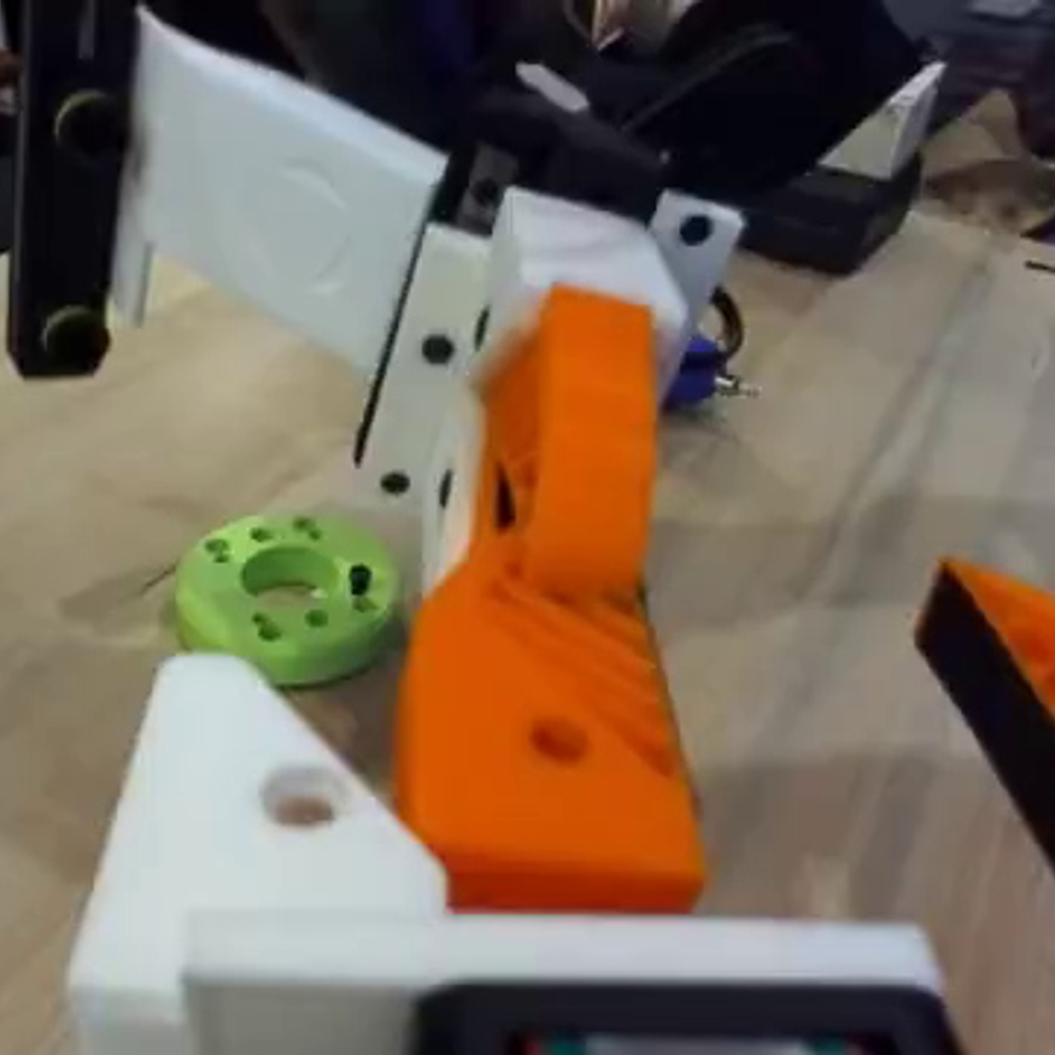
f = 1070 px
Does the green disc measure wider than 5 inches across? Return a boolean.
False
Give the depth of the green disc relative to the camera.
17.3 inches
